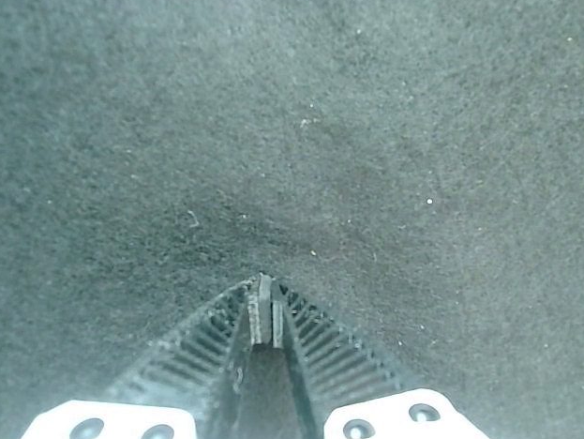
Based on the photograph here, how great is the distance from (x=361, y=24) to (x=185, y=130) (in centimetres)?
6.0

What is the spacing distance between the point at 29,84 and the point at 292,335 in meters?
0.103

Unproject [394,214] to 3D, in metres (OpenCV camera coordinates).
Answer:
(0.032, -0.002, 0.132)

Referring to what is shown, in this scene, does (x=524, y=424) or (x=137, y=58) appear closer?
(x=137, y=58)

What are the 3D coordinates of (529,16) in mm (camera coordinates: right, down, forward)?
(68, -59, 122)

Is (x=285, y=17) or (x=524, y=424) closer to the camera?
(x=285, y=17)

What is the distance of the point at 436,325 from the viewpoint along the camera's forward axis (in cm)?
13.8

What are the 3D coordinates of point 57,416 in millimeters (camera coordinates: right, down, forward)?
(-48, 41, 88)

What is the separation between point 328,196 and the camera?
0.131 metres

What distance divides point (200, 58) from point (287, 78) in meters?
0.026

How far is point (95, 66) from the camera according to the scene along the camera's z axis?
12.1 centimetres

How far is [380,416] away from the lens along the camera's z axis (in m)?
0.089

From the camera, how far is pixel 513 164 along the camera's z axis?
0.431ft

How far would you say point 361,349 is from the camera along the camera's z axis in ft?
0.361

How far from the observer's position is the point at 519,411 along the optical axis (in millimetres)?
145

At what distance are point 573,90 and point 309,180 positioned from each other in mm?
82

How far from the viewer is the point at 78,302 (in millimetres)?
135

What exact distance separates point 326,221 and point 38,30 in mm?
99

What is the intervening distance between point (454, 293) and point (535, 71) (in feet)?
0.232

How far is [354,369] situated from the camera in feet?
0.344
